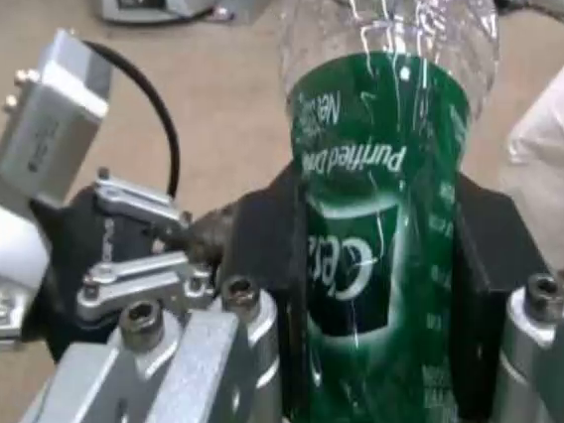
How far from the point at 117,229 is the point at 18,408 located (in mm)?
711

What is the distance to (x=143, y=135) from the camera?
54.94 inches

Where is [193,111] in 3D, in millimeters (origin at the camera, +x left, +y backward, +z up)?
(238, -1336, 206)

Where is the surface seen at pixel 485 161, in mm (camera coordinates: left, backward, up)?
(-489, -1113, 91)

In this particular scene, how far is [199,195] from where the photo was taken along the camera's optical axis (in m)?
1.151

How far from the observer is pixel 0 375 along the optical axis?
914 mm

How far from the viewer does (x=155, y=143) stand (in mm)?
1360

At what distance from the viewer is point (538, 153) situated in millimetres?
780

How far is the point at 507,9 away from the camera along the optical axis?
1599mm

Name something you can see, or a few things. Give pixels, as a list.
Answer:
- green label (378, 252)

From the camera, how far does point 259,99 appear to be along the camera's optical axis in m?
1.345

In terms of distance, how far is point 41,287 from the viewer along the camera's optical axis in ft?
0.859
